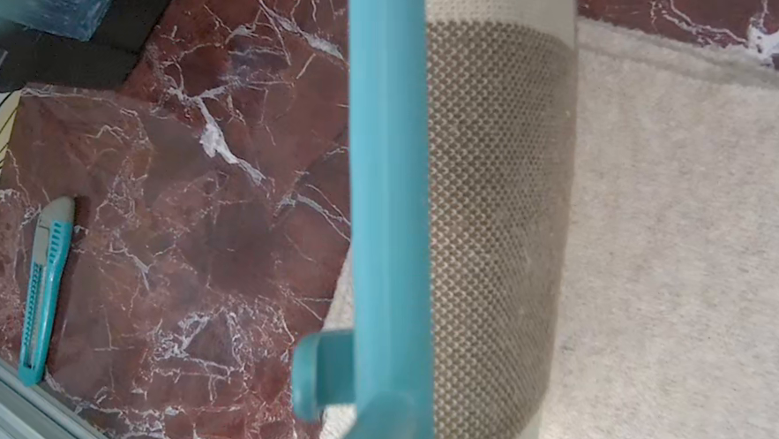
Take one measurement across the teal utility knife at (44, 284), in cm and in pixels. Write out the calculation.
True span ≈ 15.5 cm
Edge pixels: (28, 385), (59, 199)
Apparent span = √((59 - 28)² + (385 - 199)²) = 189 px
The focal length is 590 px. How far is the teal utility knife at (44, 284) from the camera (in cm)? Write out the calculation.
Depth = focal length × true span / apparent span = 590 × 15.5 / 189 = 48.4 cm
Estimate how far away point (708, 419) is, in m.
0.310
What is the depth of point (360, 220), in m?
0.077
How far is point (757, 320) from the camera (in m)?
0.302
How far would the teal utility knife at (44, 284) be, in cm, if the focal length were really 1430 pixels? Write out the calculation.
Depth = focal length × true span / apparent span = 1430 × 15.5 / 189 = 117.3 cm
